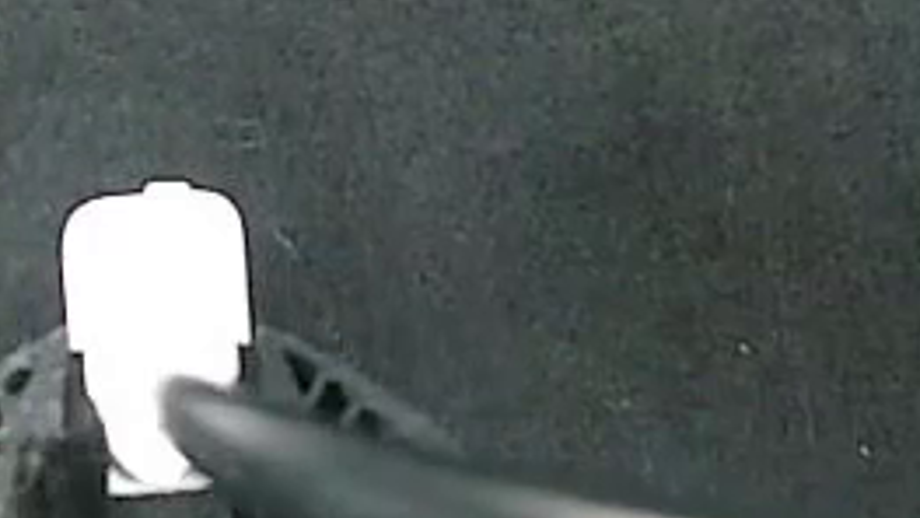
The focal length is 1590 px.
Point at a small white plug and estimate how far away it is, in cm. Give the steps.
Pixel: (155, 274)
Edges: (67, 349), (252, 329)
Apparent span = sqrt((252 - 67)^2 + (349 - 329)^2) = 186 px
Physical span: about 1.6 cm
Distance = focal length * physical span / apparent span = 1590 * 1.6 / 186 = 13.7 cm
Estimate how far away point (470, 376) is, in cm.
20.9
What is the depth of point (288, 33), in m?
0.23
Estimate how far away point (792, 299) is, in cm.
20.8
